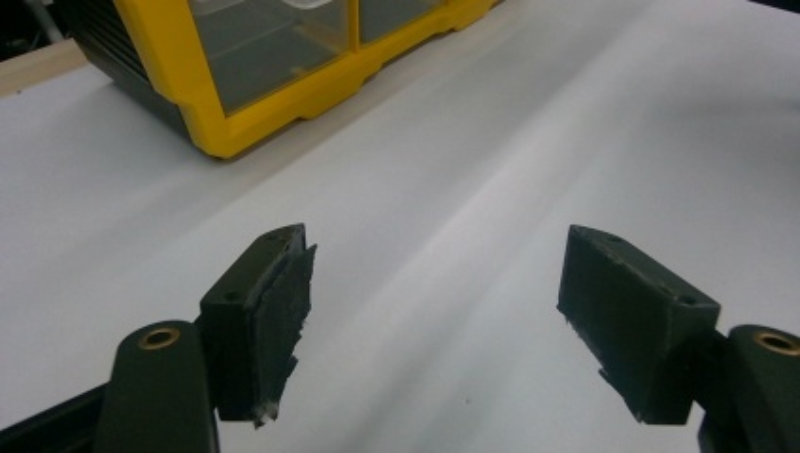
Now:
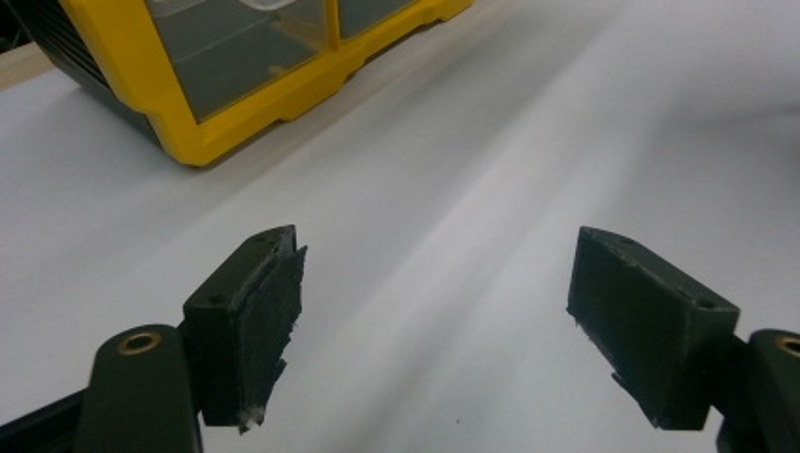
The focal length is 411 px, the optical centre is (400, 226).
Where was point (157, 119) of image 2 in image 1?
[190, 111]
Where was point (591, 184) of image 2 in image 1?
[597, 187]
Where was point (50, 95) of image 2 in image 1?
[82, 89]
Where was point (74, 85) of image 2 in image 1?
[106, 80]
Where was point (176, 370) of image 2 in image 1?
on the gripper
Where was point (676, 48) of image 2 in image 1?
[682, 62]
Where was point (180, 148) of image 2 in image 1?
[207, 140]
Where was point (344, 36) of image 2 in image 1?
[363, 41]
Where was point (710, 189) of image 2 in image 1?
[711, 196]
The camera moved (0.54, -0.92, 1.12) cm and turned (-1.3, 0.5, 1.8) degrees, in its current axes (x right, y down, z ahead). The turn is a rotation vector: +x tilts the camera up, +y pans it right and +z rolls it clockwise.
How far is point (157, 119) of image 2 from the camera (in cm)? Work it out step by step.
In image 1: (190, 111)
Lens distortion: small
With the camera's turn undone = (190, 111) rotated by (1.3, -0.5, -1.8) degrees = (180, 107)
Parallax in x = 180 - 157 = 23 px
Pixels from centre = 180 - 400 = -220 px
Depth = (focal length × move right - pixels from centre × move ahead) / parallax = (411 × 0.54 - (-220) × 1.12) / 23 = (221.94 - (-246.4)) / 23 = 468.34 / 23 = 20.4 cm
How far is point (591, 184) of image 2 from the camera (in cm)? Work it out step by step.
In image 1: (597, 187)
Lens distortion: small
With the camera's turn undone = (597, 187) rotated by (1.3, -0.5, -1.8) degrees = (592, 172)
Parallax in y = 172 - 184 = -12 px
Pixels from centre = 172 - 226 = -54 px
Depth = (focal length × move down - pixels from centre × move ahead) / parallax = (411 × (-0.92) - (-54) × 1.12) / (-12) = (-378.12 - (-60.48)) / (-12) = -317.64 / (-12) = 26.5 cm
